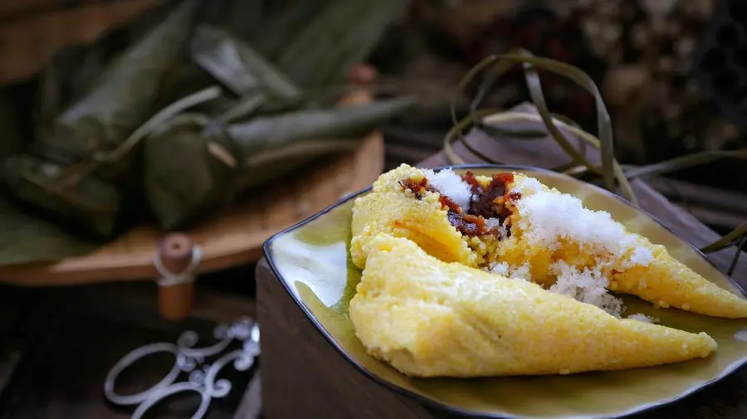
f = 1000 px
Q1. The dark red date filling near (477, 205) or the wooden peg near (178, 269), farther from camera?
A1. The wooden peg.

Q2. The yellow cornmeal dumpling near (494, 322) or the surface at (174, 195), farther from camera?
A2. The surface at (174, 195).

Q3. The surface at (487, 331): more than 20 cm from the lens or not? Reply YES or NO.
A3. YES.

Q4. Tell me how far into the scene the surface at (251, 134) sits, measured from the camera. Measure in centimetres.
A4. 55.5 cm.

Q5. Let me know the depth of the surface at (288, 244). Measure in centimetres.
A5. 35.0 cm.

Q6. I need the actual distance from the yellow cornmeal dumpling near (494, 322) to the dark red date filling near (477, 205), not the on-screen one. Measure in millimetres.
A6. 60 mm.

